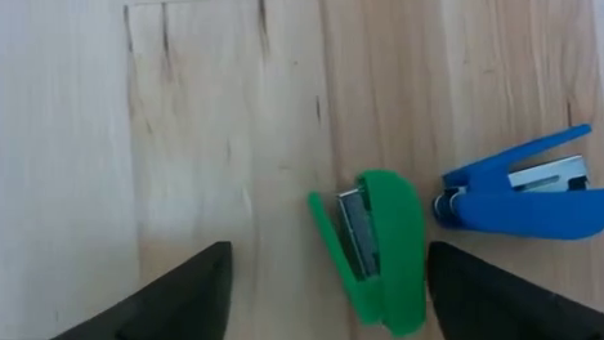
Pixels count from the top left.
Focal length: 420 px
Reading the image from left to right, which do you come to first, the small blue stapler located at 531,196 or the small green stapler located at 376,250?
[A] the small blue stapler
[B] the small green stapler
[B]

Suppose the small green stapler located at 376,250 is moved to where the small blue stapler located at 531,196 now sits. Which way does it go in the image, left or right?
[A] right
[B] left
[A]

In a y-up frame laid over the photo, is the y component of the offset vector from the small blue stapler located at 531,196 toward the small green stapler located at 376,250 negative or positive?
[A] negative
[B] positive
[A]

